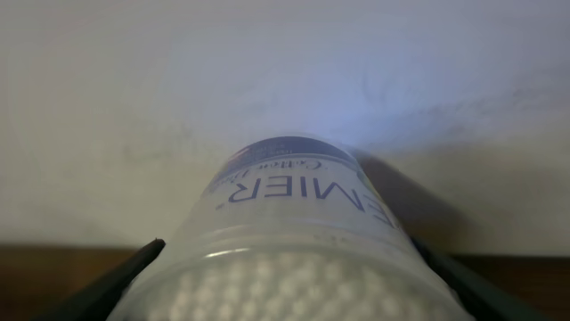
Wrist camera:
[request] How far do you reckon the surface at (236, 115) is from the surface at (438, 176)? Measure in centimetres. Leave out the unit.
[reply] 14
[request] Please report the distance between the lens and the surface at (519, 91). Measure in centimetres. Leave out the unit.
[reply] 15
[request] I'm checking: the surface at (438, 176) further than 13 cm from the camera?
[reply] yes
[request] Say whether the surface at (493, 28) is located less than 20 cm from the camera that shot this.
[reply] yes
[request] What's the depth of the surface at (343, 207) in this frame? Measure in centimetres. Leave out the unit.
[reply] 6
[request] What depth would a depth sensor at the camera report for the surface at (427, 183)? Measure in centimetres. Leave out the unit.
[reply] 20
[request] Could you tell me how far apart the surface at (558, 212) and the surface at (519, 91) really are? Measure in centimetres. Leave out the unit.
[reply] 10
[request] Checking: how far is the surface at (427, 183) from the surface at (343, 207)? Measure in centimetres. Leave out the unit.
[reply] 16
